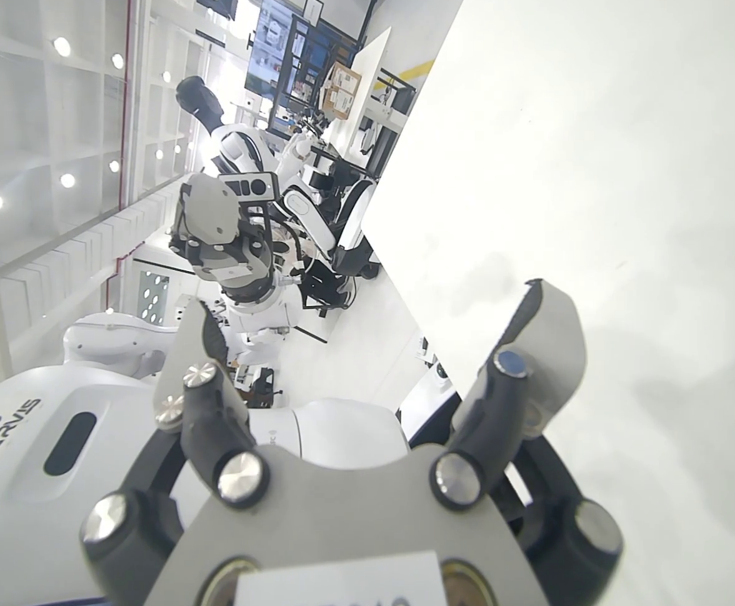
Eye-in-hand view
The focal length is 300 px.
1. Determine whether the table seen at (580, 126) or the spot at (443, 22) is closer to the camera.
The table seen at (580, 126).
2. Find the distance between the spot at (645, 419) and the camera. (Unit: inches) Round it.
7 inches.
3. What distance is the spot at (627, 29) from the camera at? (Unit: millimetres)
228 millimetres.
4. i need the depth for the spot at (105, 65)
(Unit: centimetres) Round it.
378 centimetres.
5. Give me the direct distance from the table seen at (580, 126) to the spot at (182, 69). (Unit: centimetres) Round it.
666 centimetres.
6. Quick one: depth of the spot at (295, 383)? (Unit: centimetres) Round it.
371 centimetres.
